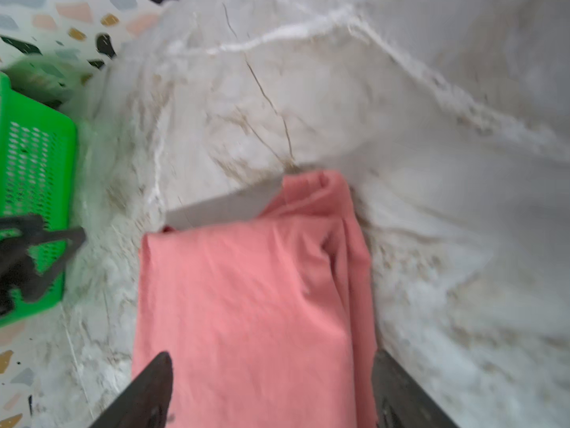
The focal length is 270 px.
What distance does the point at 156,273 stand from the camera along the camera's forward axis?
229 mm

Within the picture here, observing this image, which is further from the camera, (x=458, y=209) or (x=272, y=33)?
(x=272, y=33)

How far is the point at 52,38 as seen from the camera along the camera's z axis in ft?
1.169

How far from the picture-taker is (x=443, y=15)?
0.146 m

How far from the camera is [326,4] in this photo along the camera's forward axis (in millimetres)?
185

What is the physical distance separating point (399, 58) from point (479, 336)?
145 mm

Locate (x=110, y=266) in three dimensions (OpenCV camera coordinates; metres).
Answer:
(-0.235, 0.065, 0.346)

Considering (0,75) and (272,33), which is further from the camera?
(0,75)

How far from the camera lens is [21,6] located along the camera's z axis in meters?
0.307

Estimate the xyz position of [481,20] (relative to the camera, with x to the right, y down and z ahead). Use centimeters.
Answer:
(9.8, -9.1, 13.7)

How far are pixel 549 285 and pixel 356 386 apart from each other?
100 mm

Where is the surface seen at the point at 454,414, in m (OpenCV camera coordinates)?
(0.084, 0.093, 0.138)

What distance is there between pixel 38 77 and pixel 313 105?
1.713 feet

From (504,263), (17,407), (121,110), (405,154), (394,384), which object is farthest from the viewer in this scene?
(17,407)

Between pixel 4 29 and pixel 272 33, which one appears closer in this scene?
pixel 272 33

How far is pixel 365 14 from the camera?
0.170 meters

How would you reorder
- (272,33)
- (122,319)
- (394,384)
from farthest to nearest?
(122,319)
(272,33)
(394,384)

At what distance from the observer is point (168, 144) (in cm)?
28.2

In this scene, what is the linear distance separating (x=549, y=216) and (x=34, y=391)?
31.47 inches

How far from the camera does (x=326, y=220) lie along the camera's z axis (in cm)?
15.2

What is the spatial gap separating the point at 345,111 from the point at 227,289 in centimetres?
13.3

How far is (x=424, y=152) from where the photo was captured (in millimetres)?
149

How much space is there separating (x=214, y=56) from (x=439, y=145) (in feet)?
0.683
